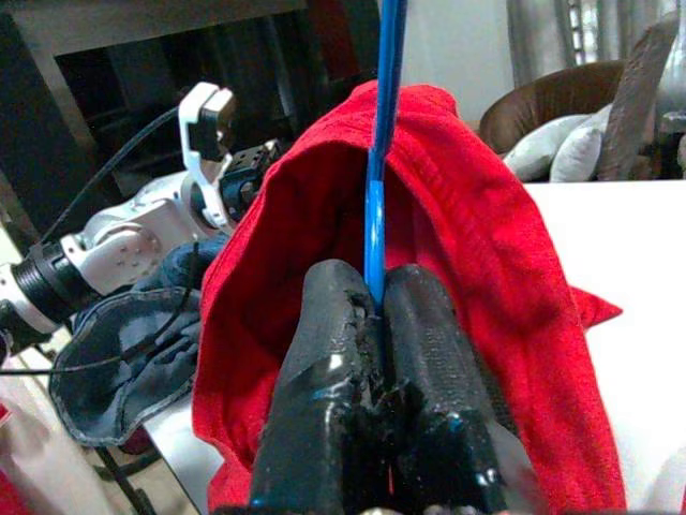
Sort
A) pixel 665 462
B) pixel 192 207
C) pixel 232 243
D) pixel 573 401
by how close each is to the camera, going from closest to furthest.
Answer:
pixel 573 401 → pixel 232 243 → pixel 665 462 → pixel 192 207

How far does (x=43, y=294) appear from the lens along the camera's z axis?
331 millimetres

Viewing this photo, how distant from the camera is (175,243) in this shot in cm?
37.3

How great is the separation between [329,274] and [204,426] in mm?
136

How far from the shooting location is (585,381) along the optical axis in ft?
0.402

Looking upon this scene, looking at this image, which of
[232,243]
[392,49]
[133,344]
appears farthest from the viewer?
[133,344]

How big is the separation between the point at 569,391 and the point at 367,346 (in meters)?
0.088

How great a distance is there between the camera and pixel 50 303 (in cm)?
33.5

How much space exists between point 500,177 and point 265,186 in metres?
0.082

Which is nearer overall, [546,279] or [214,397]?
[546,279]

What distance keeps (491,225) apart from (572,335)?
40 mm

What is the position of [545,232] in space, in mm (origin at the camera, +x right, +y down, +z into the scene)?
(65, -7, 136)

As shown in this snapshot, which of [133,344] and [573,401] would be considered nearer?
[573,401]

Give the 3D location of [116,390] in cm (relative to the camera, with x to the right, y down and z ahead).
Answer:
(-25.0, 15.1, 48.4)

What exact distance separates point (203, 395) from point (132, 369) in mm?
354

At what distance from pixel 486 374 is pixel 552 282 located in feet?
0.252

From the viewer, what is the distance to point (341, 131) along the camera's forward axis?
13.3cm

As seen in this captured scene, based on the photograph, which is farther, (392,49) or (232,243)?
(232,243)

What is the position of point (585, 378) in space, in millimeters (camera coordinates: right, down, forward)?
(70, 35, 123)

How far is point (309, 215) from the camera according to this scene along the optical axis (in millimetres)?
169

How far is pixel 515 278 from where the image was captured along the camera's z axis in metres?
0.132

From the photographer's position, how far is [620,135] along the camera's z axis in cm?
123.8

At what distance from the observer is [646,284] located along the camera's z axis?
0.411 m
